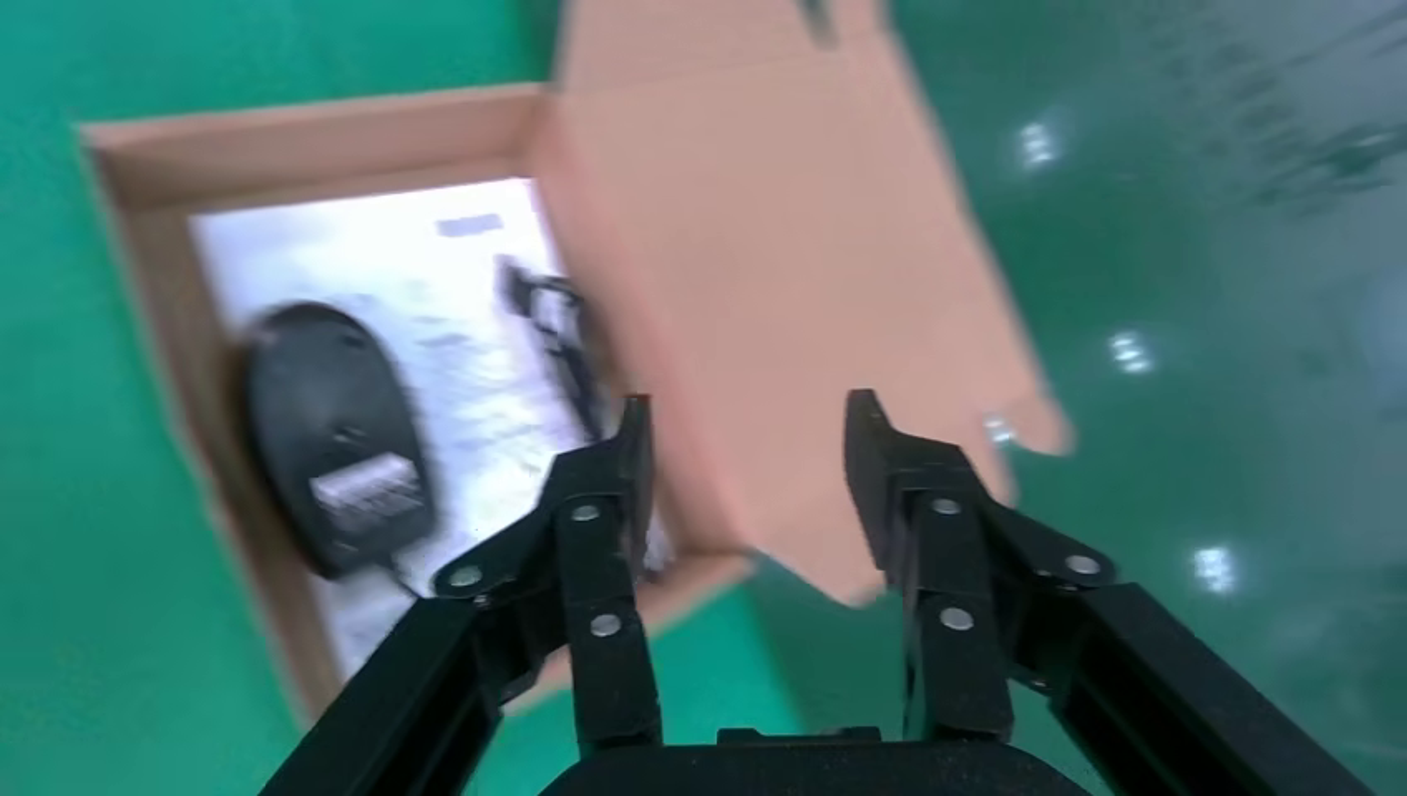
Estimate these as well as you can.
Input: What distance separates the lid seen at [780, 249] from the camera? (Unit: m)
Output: About 0.368 m.
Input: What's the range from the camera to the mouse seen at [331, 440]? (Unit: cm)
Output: About 27.3 cm.
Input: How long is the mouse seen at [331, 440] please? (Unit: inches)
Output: About 4.2 in.
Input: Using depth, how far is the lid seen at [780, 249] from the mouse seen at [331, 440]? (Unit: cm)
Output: About 22.3 cm.
